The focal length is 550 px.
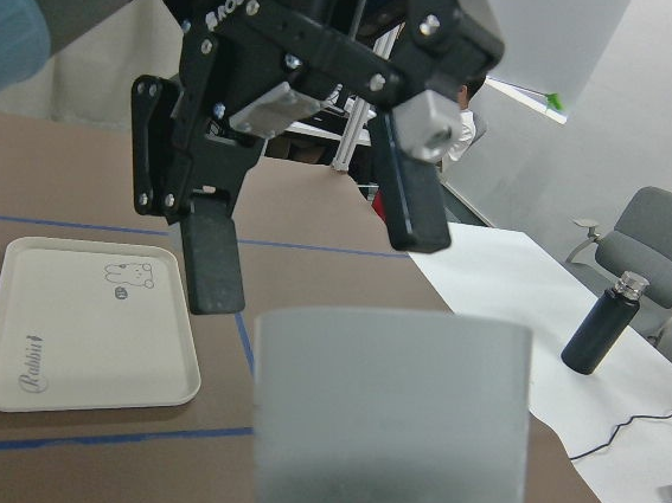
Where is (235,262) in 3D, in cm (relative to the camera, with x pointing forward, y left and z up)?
(24.3, 4.5, -0.5)

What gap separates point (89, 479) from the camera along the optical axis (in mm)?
502

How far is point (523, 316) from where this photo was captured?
4.154 ft

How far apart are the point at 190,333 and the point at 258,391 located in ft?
2.03

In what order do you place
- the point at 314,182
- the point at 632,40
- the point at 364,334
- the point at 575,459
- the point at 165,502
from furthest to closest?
the point at 632,40
the point at 314,182
the point at 575,459
the point at 165,502
the point at 364,334

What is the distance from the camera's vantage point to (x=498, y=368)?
109 mm

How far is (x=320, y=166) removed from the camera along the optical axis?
4.544 ft

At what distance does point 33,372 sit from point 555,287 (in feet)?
4.13

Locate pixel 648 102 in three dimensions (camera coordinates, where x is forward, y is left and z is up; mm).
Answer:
(2646, -1507, 720)

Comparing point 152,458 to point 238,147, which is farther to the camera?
point 152,458

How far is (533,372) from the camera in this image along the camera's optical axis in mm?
1084

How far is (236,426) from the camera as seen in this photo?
1.998 ft

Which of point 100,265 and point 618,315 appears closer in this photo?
point 100,265

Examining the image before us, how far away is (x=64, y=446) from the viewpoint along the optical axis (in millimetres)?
523

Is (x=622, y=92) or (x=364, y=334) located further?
(x=622, y=92)

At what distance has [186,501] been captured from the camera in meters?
0.52

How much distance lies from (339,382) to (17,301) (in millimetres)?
680

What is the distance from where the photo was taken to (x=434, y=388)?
0.339 ft

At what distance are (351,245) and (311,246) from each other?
95 millimetres

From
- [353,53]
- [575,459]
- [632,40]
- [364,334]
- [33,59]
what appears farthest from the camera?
[632,40]

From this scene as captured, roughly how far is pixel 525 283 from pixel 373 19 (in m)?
1.33

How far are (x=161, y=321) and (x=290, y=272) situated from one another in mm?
259

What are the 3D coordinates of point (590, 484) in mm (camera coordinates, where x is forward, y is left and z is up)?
(868, -402, -369)
